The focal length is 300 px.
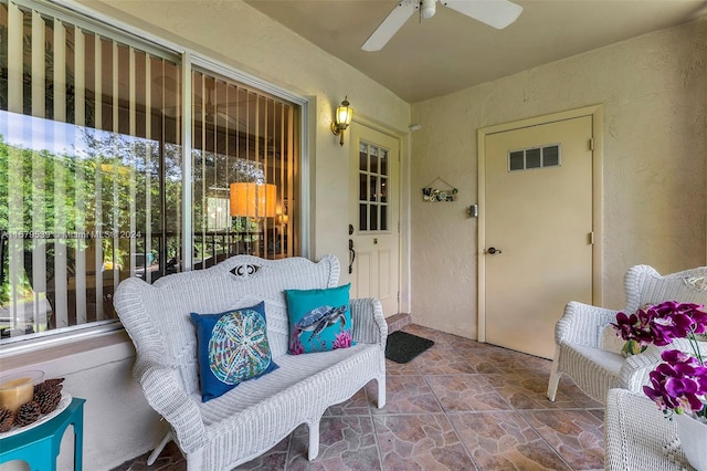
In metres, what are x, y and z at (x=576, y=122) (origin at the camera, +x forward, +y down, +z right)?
(2.51, -0.94, 1.84)

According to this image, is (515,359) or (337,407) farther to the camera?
(515,359)

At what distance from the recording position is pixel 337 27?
2.18 m

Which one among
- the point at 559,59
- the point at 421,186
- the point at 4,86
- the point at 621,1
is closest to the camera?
the point at 4,86

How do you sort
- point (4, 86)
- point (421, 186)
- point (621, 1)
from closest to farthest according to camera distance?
point (4, 86)
point (621, 1)
point (421, 186)

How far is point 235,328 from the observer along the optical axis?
1536 mm

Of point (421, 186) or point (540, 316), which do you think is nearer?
point (540, 316)

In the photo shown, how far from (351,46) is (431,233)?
1.97 meters

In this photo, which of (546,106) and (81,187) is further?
(546,106)

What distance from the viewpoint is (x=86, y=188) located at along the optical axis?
59.9 inches

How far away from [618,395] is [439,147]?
2.72m

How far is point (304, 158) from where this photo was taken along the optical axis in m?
2.51

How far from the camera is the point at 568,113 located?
8.30 ft

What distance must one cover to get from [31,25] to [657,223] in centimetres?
389

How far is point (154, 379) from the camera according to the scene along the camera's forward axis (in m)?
1.08

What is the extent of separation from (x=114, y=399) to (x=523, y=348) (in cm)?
301

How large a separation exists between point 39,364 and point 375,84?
10.2 ft

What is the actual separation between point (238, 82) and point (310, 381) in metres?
2.00

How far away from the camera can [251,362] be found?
1.53 meters

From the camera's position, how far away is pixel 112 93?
160cm

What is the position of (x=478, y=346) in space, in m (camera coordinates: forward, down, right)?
(2.92, 1.07, 1.21)

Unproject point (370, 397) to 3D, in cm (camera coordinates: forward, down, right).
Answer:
(205, 109, 12)

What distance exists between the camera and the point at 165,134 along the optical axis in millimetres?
1808
